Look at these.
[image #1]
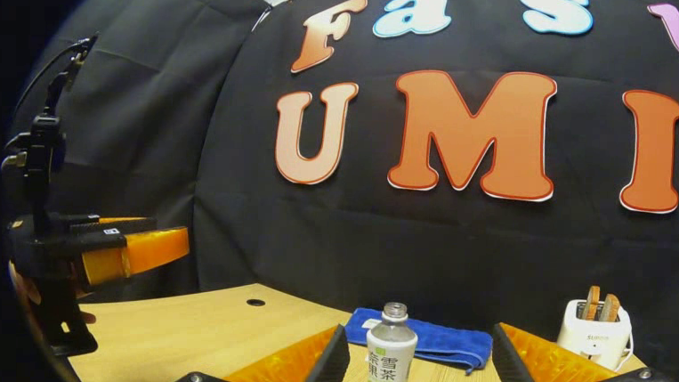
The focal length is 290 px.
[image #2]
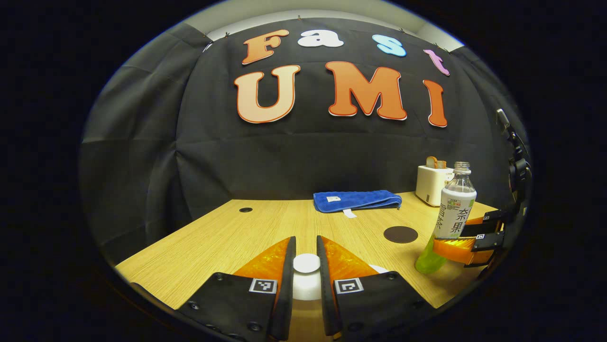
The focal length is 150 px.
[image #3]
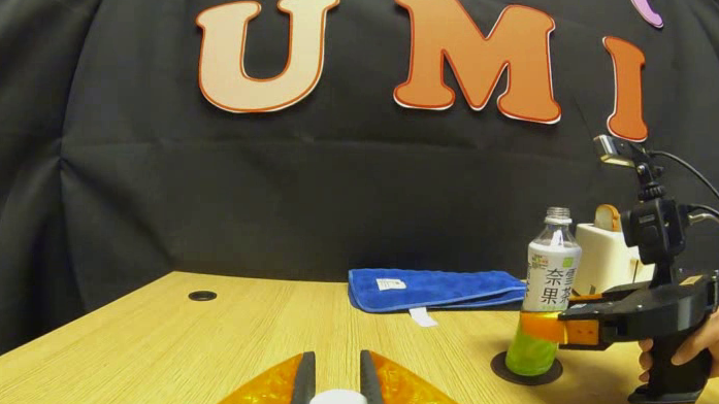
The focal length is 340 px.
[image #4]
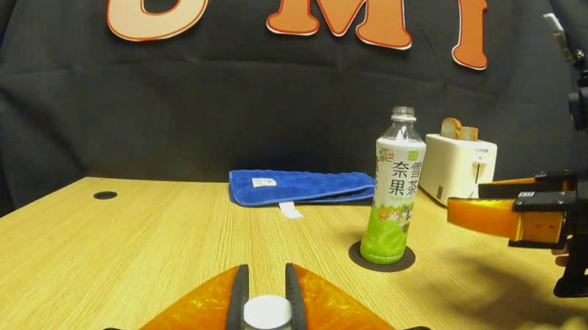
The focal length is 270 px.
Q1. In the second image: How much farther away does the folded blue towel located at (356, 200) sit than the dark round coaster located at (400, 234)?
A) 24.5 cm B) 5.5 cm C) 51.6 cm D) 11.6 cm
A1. A

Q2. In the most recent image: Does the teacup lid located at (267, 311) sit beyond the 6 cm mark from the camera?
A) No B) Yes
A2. B

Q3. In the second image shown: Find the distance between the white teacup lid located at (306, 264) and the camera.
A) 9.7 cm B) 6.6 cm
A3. A

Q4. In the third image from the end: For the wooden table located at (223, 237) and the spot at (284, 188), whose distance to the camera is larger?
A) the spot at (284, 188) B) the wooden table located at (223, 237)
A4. A

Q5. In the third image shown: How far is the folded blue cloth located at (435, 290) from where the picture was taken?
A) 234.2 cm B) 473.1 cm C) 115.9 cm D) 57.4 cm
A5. D

